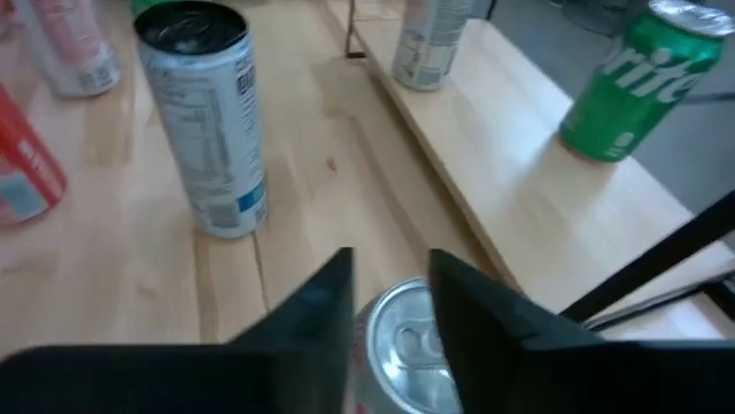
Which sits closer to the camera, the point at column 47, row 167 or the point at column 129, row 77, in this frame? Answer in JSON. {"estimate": "point at column 47, row 167"}
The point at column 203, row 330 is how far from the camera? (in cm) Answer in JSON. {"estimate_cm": 24.4}
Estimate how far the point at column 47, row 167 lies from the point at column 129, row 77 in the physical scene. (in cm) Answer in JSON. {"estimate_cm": 16.6}
